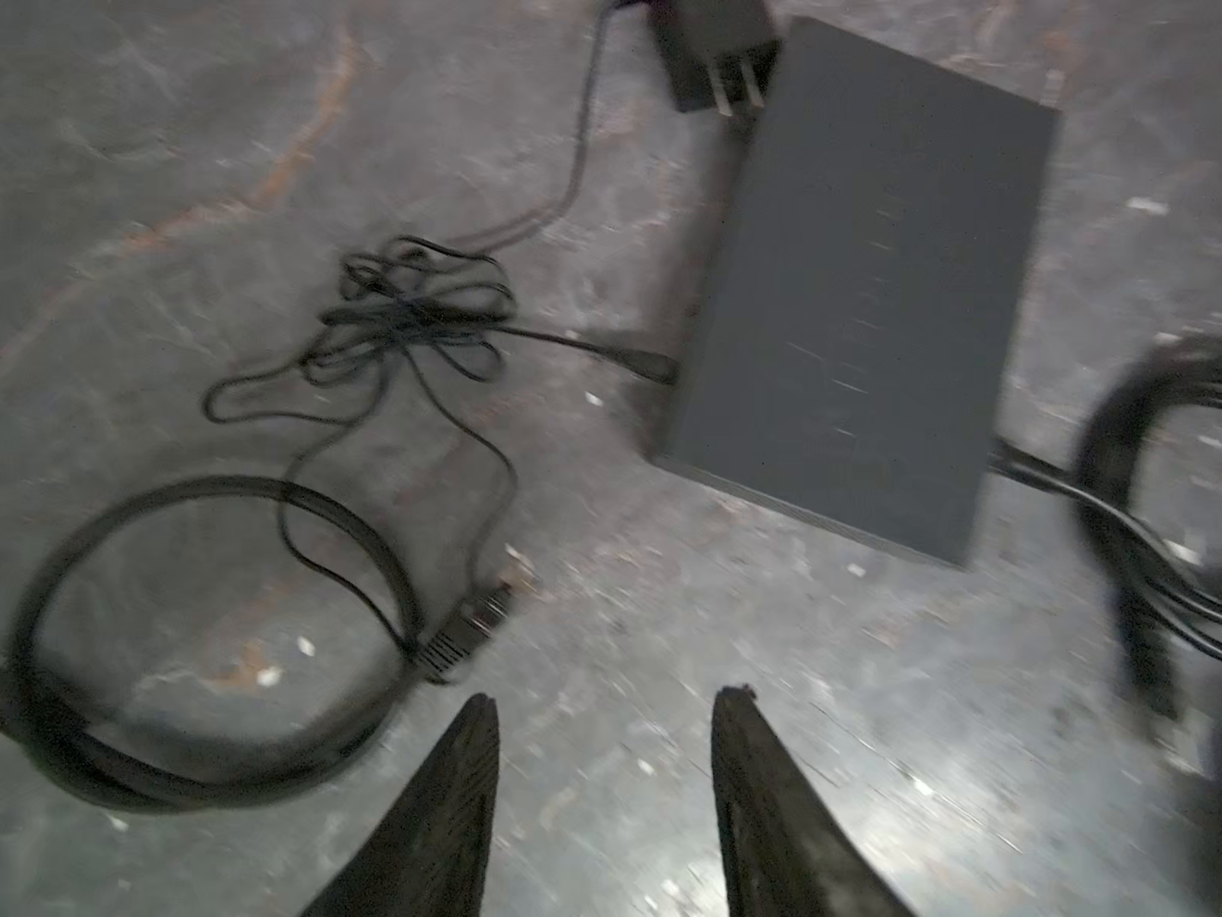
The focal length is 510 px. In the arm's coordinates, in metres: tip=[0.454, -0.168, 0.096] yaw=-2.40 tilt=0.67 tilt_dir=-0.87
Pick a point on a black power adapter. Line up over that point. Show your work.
Black power adapter: pixel (715, 56)
Going straight down, the gripper lands at: (591, 648)
Gap right in the picture: about 0.044 m
Gap up in the picture: about 0.192 m
Picture right, in the arm's axes = (cos(yaw), sin(yaw)) = (cos(-2.40), sin(-2.40)) = (-0.737, -0.675)
Picture up, in the arm's axes = (-sin(yaw), cos(yaw)) = (0.675, -0.737)
Move = gap right * picture right + gap up * picture up = 0.044 * (-0.737, -0.675) + 0.192 * (0.675, -0.737) = (0.097, -0.171) m
Target = tip + move = (0.454, -0.168) + (0.097, -0.171) = (0.551, -0.339) m
Length of the move = sqrt(0.097^2 + (-0.171)^2) = 0.197 m
Lined up before the move (within 0.02 m)? 0.197 >= 0.02, so no
